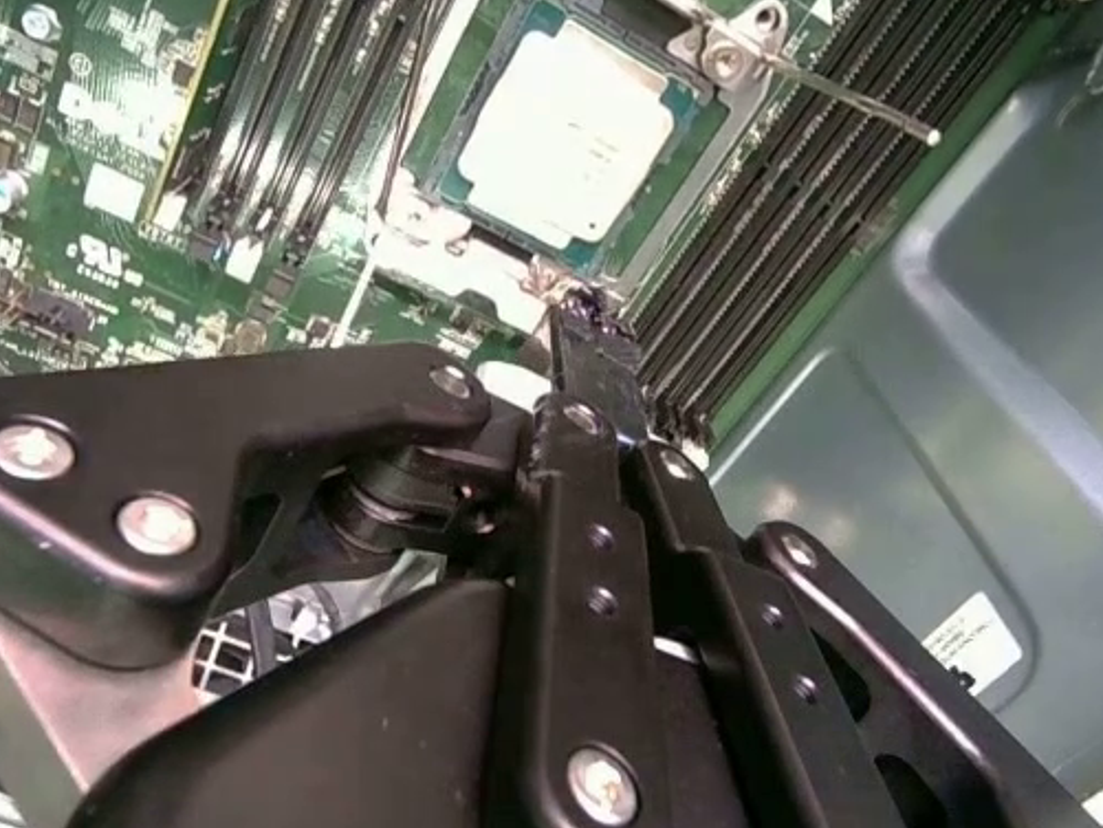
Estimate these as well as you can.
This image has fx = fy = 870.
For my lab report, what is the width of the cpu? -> Approx. 4.3 cm.
